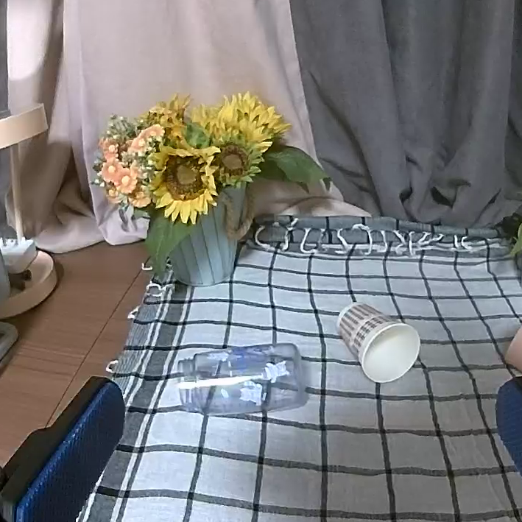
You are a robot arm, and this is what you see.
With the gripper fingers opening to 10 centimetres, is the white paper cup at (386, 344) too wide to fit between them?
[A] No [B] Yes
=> [A] No
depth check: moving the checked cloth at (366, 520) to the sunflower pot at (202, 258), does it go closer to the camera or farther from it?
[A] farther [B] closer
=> [A] farther
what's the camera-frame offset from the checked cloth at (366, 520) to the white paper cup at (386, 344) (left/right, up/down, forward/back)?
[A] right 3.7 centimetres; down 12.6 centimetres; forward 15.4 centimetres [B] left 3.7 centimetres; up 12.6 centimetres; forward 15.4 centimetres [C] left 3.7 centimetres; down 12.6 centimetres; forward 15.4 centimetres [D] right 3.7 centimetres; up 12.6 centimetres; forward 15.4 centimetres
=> [D] right 3.7 centimetres; up 12.6 centimetres; forward 15.4 centimetres
